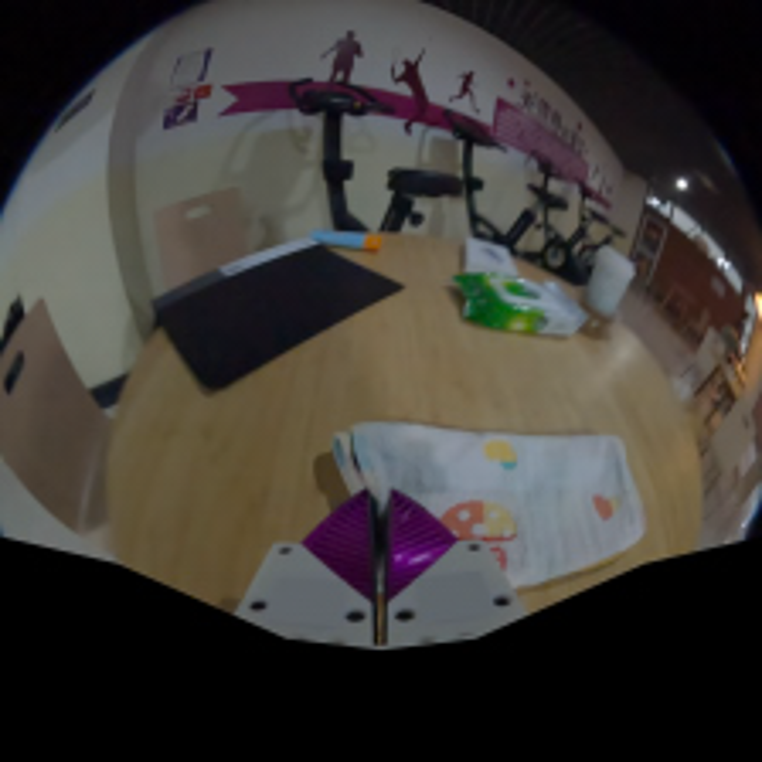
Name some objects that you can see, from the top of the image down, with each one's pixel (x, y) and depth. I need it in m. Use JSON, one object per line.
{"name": "black exercise bike", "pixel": [545, 202], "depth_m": 1.372}
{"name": "wooden chair", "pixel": [202, 233], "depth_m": 0.890}
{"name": "white cup", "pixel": [614, 273], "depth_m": 0.388}
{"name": "green wipes package", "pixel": [494, 301], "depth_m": 0.393}
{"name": "black mat", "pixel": [222, 324], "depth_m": 0.324}

